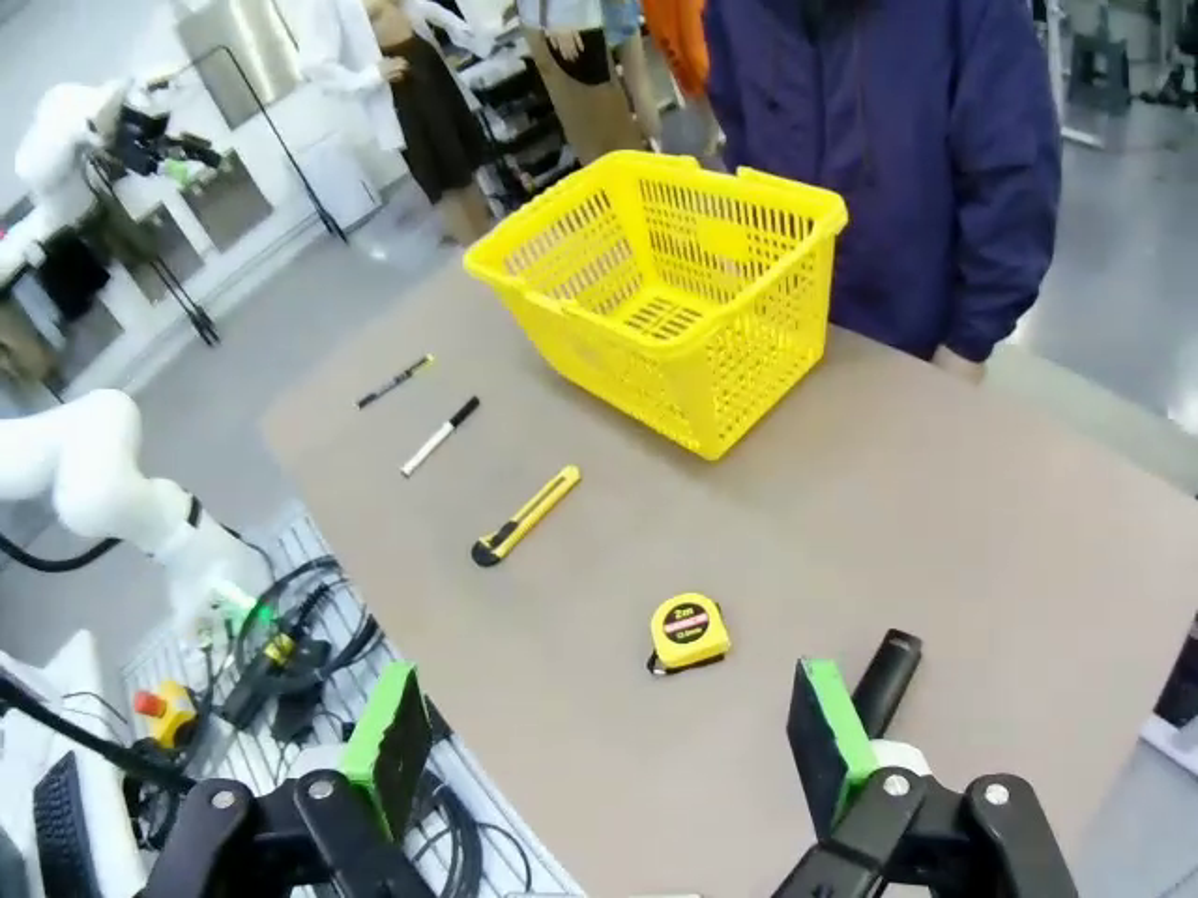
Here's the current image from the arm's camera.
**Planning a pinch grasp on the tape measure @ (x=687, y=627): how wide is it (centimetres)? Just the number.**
6.0

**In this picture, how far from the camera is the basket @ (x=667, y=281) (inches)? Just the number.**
34.1

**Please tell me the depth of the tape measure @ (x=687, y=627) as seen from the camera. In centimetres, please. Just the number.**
54.7

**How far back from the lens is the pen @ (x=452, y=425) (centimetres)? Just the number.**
84.6

